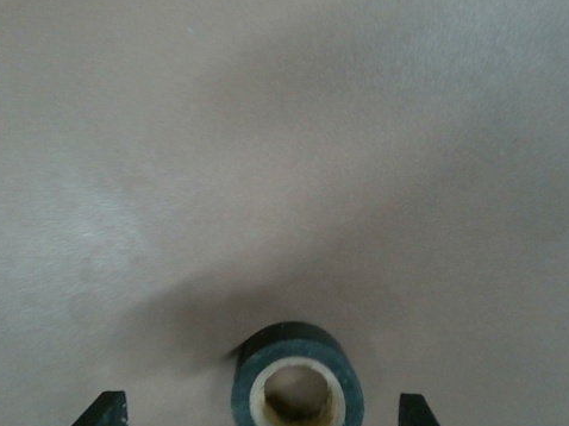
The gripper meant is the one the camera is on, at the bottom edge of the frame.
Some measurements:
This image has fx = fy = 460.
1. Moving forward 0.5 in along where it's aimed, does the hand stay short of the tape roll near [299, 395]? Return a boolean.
true
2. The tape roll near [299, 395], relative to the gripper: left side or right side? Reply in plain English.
Relative to my fingers, the tape roll near [299, 395] is on my right.
